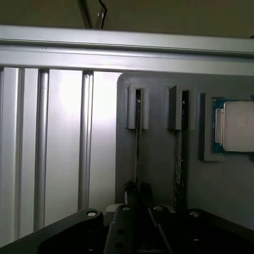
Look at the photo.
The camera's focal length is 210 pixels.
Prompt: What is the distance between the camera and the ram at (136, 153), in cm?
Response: Its depth is about 17.9 cm.

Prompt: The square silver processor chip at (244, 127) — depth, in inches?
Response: Around 6.8 in.

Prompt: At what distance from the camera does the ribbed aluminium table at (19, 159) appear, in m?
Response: Around 0.183 m.

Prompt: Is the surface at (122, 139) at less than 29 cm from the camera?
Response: Yes.

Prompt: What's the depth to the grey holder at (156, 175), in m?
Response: Estimated at 0.183 m.

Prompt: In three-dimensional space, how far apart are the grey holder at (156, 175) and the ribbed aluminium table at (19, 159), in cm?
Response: ~12.4 cm

